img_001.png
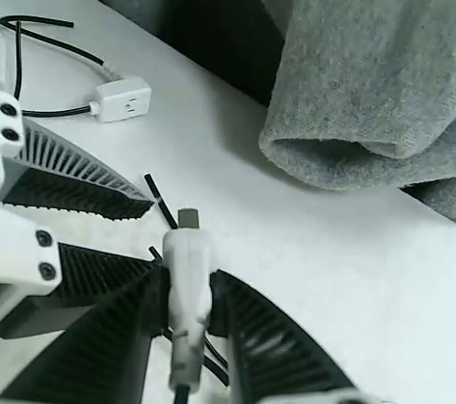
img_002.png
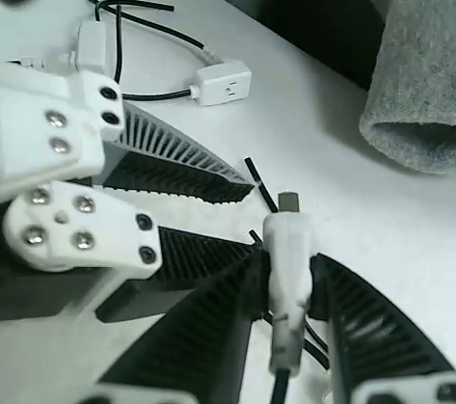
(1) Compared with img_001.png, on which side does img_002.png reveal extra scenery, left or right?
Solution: left
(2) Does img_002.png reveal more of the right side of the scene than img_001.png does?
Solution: no
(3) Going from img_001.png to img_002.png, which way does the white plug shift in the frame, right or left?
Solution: right
